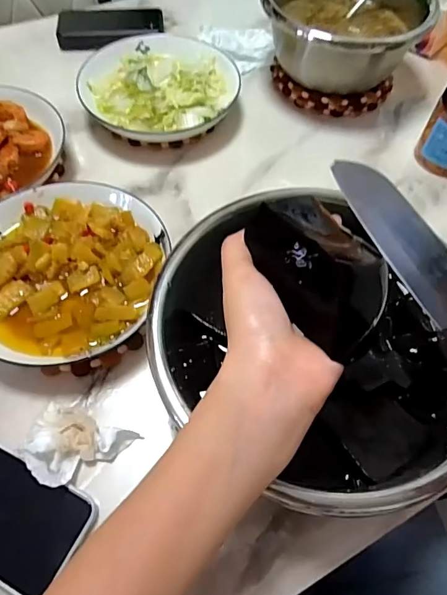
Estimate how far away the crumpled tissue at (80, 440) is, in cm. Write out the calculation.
Edges: (18, 454), (142, 437)
Real span ≈ 9.7 cm
Apparent span = sqrt((142 - 18)^2 + (454 - 437)^2) = 125 px
Focal length ≈ 430 px
Depth = focal length * real span / apparent span = 430 * 9.7 / 125 = 33.4 cm
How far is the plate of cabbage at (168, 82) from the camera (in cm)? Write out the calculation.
Edges: (76, 86), (241, 86)
Real span ≈ 21.8 cm
Apparent span = 241 - 76 = 165 px
Depth = focal length * real span / apparent span = 430 * 21.8 / 165 = 56.8 cm
